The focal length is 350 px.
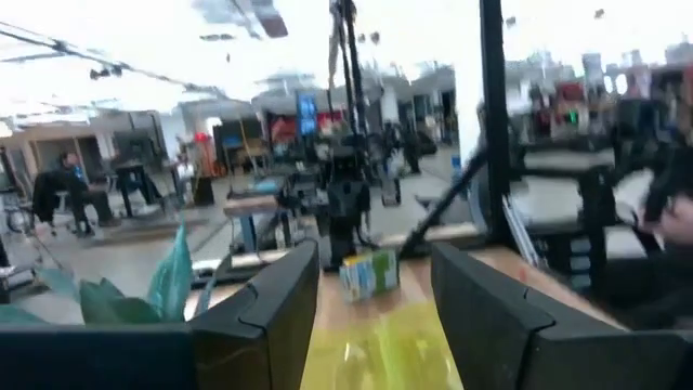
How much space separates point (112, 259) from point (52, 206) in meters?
1.32

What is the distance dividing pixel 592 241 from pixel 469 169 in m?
0.35

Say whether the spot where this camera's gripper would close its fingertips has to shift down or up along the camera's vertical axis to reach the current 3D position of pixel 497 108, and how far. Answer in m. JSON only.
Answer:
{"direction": "up", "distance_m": 0.200}

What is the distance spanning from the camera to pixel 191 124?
4.55m

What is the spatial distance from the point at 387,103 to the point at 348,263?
12.643 feet

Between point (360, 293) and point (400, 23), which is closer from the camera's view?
point (360, 293)

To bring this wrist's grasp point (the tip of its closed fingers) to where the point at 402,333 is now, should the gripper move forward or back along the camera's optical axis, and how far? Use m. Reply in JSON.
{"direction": "forward", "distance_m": 0.402}

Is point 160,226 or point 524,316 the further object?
point 160,226

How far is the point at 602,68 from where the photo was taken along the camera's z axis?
3.71 m

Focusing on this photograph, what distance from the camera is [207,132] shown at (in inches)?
180.74

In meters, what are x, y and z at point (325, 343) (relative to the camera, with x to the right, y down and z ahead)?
(-0.035, 0.216, 0.519)

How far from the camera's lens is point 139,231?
168.63 inches

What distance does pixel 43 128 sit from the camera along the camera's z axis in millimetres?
4180

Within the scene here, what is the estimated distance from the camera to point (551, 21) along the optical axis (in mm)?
3697

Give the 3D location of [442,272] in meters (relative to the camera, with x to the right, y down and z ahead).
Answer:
(0.025, 0.020, 0.095)

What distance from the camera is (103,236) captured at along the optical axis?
4.24 meters

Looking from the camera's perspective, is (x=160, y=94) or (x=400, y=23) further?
(x=160, y=94)

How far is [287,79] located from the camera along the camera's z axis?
14.872 ft

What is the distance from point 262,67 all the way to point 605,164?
4368 millimetres

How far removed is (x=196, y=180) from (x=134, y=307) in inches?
185.97

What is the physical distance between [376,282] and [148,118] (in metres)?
4.78

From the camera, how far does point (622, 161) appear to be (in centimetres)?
73.7

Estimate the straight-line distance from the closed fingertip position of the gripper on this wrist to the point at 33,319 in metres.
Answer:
0.36

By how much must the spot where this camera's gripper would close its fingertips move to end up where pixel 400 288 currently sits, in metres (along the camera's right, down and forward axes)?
(0.087, 0.153, 0.555)

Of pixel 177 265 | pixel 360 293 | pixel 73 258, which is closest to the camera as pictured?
pixel 177 265

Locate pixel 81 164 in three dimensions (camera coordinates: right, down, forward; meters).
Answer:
(-3.348, -0.425, 4.349)

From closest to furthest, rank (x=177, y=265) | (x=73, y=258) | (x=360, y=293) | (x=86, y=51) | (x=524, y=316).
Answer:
(x=524, y=316), (x=177, y=265), (x=360, y=293), (x=73, y=258), (x=86, y=51)
